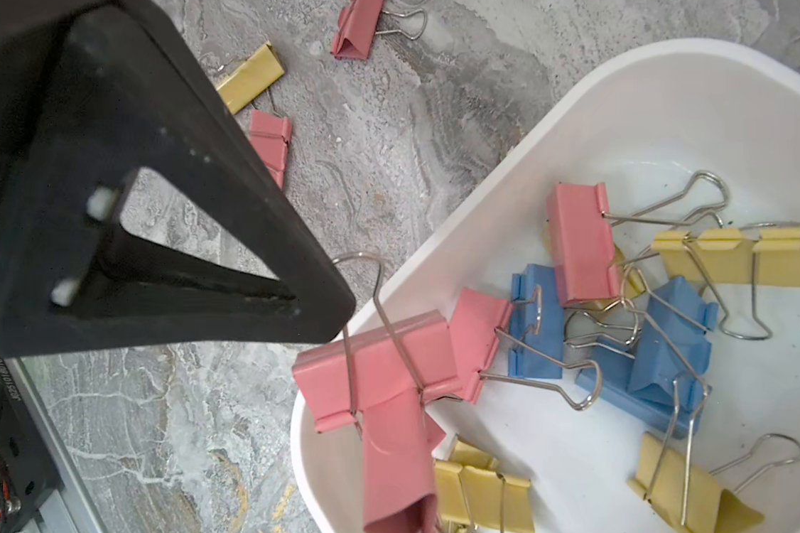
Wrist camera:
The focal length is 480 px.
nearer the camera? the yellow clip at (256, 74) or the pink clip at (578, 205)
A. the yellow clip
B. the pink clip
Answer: B.
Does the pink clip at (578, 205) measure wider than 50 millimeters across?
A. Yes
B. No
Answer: B.
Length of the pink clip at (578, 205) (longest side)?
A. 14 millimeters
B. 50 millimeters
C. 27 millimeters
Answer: B.
